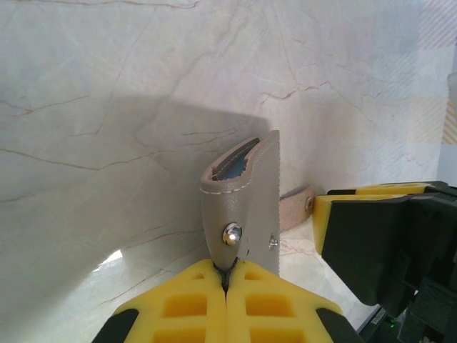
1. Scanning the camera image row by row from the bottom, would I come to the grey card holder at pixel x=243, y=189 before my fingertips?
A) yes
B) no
B
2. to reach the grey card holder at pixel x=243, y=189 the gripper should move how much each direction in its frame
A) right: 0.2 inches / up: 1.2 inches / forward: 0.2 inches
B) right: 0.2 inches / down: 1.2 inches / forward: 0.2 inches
A
